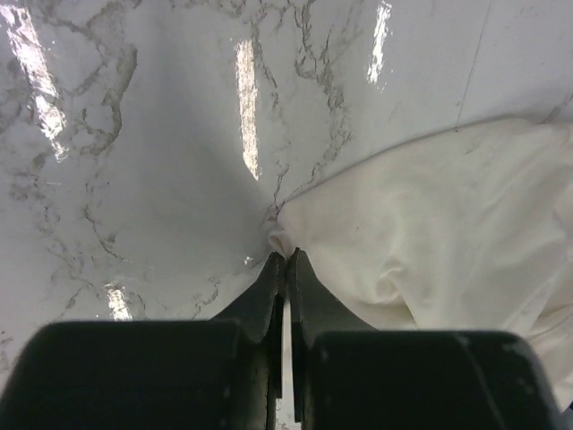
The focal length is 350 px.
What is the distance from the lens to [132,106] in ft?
0.335

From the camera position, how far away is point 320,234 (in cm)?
15.3

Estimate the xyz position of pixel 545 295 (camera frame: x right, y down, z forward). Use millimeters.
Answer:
(153, 47, 208)

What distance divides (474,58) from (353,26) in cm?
5.7

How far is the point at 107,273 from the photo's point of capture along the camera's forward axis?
0.128 m

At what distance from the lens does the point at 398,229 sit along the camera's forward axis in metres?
0.167

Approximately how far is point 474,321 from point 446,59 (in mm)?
155

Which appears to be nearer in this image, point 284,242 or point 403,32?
point 403,32

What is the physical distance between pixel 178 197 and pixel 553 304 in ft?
0.810

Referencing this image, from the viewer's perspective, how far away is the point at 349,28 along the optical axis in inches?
4.47

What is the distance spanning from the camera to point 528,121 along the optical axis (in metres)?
0.164

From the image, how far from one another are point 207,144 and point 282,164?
0.029 m

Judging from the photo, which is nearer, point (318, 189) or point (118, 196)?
point (118, 196)

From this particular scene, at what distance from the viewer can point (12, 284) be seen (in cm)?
11.7

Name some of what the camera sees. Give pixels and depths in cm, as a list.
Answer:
- cream cloth (430, 223): 16.9 cm

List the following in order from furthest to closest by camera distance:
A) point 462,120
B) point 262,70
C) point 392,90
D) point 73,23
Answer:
point 462,120, point 392,90, point 262,70, point 73,23

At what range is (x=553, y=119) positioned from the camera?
0.174m

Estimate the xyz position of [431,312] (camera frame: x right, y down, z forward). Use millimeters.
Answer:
(76, 52, 189)
